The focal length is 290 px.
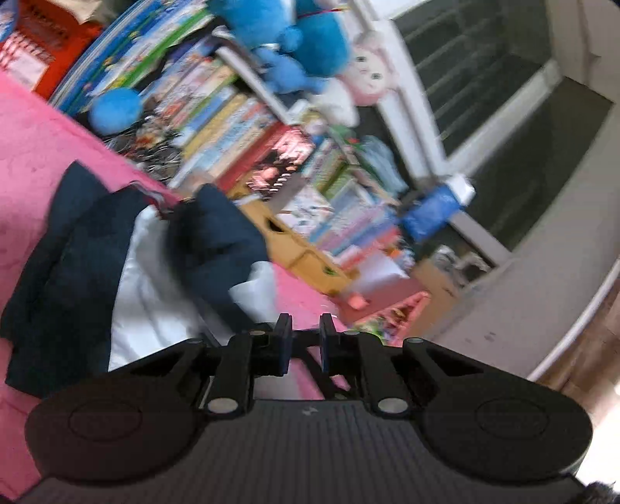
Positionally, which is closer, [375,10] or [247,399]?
[247,399]

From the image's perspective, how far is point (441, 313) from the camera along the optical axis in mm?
838

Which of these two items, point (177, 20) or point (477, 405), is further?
point (177, 20)

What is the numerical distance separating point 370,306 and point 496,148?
94.9cm

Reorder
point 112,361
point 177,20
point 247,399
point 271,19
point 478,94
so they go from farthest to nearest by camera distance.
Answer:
point 478,94, point 271,19, point 177,20, point 112,361, point 247,399

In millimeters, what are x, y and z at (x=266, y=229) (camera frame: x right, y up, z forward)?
(-90, 44, 588)

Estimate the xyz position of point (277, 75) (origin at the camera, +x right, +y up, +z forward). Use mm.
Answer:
(-57, 306, 435)

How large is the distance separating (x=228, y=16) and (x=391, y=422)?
488 mm

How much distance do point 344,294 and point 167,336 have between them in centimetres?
69.5

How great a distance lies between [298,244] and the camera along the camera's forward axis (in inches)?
26.09

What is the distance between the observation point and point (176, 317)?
206 mm

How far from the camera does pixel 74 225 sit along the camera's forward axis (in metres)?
0.171

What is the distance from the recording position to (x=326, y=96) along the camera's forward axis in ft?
1.772

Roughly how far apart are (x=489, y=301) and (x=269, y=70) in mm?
870

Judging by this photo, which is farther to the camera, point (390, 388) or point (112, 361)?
point (112, 361)

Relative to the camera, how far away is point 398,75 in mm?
650

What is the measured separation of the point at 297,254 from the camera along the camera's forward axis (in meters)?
0.679

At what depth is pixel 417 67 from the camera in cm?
79.5

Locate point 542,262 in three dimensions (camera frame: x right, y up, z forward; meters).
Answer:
(0.770, -0.037, 0.724)

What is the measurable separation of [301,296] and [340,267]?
253 mm

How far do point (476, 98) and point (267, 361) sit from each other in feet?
4.398

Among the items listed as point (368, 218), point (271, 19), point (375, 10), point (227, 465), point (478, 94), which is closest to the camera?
point (227, 465)

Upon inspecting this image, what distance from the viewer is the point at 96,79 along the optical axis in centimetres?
25.8
